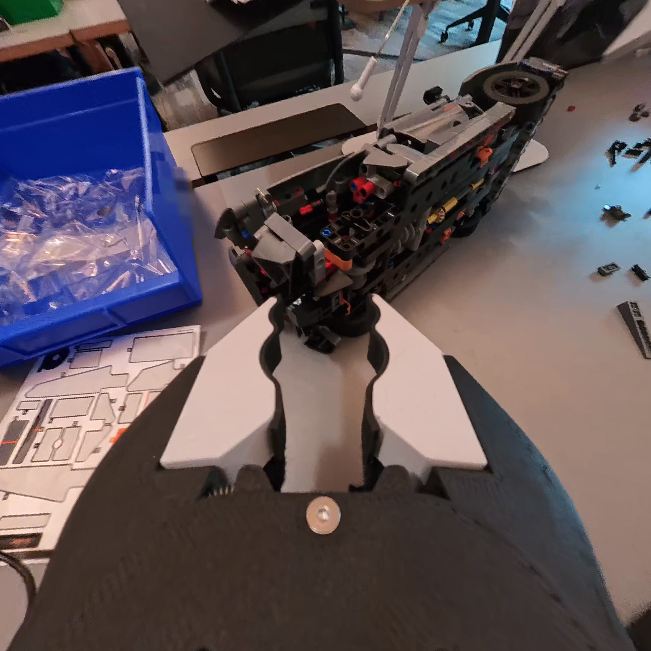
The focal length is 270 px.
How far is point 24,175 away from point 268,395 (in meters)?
0.490

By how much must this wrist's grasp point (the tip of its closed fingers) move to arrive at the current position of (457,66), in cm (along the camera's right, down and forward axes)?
(24.0, -45.4, 34.3)

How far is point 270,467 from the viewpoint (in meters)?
0.188

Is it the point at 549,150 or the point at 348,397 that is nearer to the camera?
the point at 348,397

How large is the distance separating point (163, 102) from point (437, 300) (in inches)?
121.13

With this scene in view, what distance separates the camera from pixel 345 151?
37.5 centimetres

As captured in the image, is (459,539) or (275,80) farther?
(275,80)

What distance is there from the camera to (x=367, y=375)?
21.8cm

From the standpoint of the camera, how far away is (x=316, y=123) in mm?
426

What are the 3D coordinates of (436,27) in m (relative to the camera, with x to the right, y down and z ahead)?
(1.065, -2.852, 2.612)

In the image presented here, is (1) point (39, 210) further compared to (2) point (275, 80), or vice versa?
(2) point (275, 80)

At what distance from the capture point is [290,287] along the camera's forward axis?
0.157m

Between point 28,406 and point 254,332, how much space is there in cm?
25.4

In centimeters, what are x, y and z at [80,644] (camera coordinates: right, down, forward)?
(-3.3, 4.3, 3.6)

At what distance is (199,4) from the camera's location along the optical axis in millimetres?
183

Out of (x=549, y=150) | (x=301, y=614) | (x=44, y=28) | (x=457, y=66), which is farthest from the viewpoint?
(x=44, y=28)

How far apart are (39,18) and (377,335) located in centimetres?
196.5

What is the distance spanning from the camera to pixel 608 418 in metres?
0.189

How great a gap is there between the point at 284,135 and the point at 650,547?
0.547 meters

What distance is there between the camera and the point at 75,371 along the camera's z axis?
23.5cm

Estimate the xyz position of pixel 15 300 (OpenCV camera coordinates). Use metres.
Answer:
(-0.275, -0.022, 0.243)

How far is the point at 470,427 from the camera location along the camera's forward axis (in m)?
0.069

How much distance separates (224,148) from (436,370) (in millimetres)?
464

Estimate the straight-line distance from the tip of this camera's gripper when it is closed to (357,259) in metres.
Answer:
0.040

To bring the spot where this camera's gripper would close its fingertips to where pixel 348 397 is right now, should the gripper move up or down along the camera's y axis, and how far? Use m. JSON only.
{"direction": "down", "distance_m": 0.071}

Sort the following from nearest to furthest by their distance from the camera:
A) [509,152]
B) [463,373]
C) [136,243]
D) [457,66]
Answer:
[463,373] < [509,152] < [136,243] < [457,66]

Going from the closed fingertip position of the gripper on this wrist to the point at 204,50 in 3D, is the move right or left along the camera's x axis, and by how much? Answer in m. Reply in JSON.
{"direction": "left", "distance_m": 0.084}
